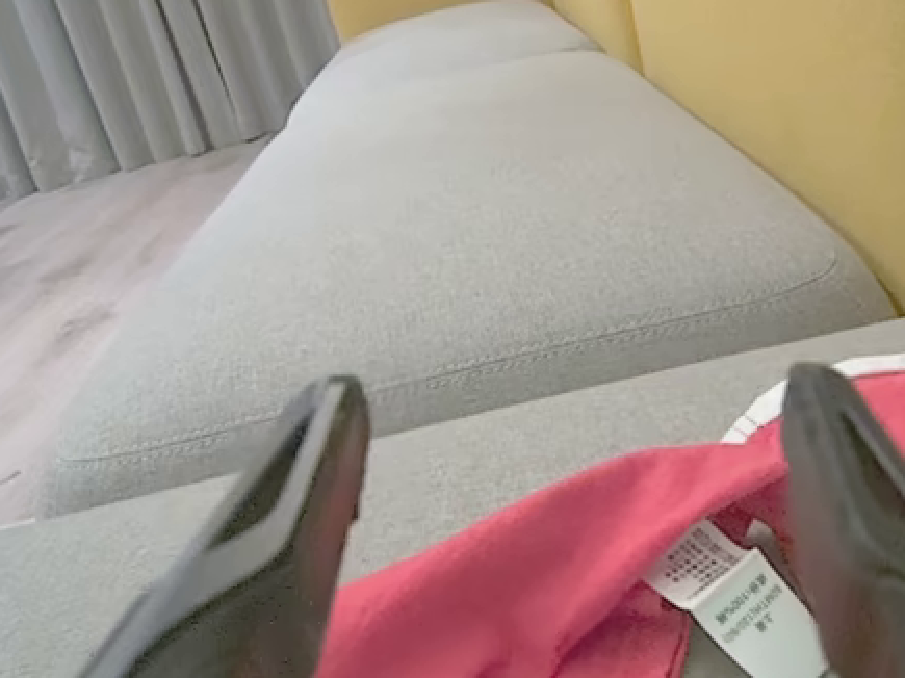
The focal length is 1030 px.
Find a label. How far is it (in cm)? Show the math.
Pixel: (712, 577)
Edge pixels: (679, 543), (820, 675)
Span in the image = sqrt((820 - 679)**2 + (675 - 543)**2) = 193 px
Actual span ~ 4.8 cm
Depth = focal length * actual span / span in the image = 1030 * 4.8 / 193 = 25.6 cm
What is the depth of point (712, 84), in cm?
110.0
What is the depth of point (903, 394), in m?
0.305
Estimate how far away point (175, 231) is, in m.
2.591
